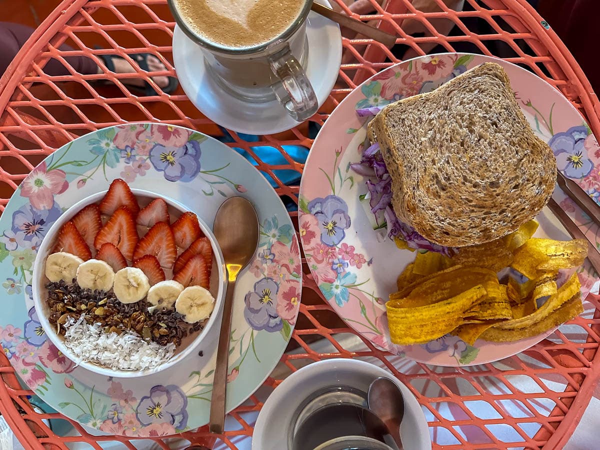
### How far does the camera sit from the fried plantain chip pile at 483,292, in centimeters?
Estimated at 48.4 centimeters.

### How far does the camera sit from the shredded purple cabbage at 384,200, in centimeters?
Estimated at 51.5 centimeters.

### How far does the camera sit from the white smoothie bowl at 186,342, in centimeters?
Estimated at 50.6 centimeters.

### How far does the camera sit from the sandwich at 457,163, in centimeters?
Estimated at 48.2 centimeters.

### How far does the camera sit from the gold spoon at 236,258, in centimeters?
Estimated at 50.7 centimeters.

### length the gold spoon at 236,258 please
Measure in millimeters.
Around 202 millimeters long.

